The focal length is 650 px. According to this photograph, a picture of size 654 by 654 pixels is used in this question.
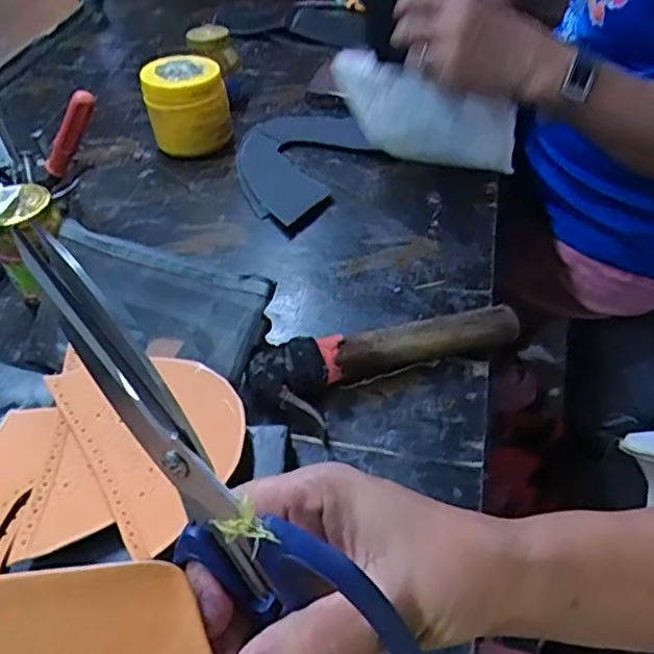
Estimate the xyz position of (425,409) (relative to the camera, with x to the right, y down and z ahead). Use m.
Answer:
(0.075, 0.063, 0.491)

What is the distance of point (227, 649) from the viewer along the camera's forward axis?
223 mm

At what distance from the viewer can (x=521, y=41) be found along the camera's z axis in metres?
0.52

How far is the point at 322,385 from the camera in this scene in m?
0.49

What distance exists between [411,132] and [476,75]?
0.14m

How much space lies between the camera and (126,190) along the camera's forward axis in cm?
76.4

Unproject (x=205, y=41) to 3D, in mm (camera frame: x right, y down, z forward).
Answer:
(-161, -380, 858)

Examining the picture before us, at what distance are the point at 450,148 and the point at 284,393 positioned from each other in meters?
0.36

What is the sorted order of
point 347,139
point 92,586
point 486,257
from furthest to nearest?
point 347,139 → point 486,257 → point 92,586

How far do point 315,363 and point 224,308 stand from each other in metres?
0.09

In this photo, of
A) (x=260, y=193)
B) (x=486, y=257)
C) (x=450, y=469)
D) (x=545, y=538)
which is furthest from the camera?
(x=260, y=193)

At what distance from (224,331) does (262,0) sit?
951 mm

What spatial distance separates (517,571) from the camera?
24.0 centimetres

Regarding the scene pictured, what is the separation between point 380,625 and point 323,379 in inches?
11.32

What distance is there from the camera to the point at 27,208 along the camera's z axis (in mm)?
541

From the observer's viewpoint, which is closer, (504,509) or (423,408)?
(423,408)

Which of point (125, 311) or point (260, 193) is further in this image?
point (260, 193)

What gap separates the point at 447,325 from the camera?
1.694 feet

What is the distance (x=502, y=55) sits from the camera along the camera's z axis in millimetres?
533

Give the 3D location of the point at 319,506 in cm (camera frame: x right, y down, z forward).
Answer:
(-0.3, 6.7, 24.2)

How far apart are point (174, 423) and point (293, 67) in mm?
987

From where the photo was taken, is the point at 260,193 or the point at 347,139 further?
the point at 347,139

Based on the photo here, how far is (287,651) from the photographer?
21.3cm
